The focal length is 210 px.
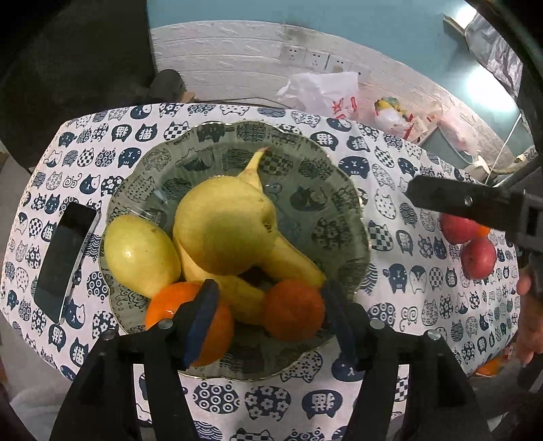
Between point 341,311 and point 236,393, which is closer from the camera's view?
point 341,311

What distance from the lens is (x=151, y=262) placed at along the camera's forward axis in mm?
134

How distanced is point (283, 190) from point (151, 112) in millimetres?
237

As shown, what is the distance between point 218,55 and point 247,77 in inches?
5.96

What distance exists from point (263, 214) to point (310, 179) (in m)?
0.127

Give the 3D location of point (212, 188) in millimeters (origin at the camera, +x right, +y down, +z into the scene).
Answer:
(-35, -25, 123)

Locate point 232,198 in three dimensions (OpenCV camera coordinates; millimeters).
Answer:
(-22, -18, 121)

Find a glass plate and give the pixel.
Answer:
(339, 190)

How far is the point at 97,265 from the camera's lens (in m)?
0.178

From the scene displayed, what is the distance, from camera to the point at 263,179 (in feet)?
0.776

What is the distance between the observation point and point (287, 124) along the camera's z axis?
256 millimetres

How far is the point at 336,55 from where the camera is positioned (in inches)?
20.25

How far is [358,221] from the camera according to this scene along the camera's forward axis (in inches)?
6.91

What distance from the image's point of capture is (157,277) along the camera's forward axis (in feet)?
0.447

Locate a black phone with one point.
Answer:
(64, 258)

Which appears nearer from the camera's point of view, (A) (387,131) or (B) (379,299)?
(B) (379,299)

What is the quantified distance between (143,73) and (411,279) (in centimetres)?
94.4

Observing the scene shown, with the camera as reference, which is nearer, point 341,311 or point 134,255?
point 341,311

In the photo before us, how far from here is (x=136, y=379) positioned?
12.6 cm
